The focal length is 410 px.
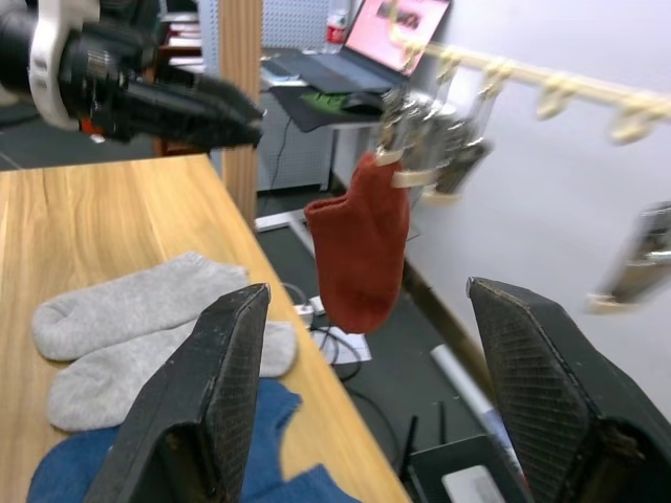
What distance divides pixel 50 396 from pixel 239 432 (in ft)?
0.945

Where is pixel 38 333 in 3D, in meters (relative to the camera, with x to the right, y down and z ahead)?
(-0.236, 0.068, 0.319)

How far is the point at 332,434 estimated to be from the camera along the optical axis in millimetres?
299

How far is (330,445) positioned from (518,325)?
0.828 feet

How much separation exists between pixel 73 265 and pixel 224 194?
0.689 ft

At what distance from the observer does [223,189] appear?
1.845 ft

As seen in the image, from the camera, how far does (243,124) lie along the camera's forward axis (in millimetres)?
238

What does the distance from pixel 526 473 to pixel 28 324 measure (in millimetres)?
383

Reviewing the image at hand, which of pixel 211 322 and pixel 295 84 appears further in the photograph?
pixel 295 84

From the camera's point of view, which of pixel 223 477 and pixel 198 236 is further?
pixel 198 236

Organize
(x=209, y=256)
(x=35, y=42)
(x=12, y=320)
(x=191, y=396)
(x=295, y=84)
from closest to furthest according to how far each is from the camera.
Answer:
(x=191, y=396)
(x=35, y=42)
(x=12, y=320)
(x=209, y=256)
(x=295, y=84)

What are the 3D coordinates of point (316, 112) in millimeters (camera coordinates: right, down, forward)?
(-49, -315, 955)

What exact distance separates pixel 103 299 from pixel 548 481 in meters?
0.381

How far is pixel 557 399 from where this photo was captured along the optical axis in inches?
2.56

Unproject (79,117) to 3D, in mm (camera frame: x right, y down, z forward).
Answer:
(-143, -72, 224)

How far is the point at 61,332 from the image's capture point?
32.2 centimetres

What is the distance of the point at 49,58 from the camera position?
20.3 cm

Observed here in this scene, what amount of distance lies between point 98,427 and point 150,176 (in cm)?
36.2

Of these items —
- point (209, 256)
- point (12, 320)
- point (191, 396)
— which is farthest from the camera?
point (209, 256)

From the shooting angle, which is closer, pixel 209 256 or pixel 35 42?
pixel 35 42

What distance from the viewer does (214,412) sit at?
0.061 metres

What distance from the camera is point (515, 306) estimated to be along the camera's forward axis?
0.263ft

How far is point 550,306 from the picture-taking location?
0.076 m
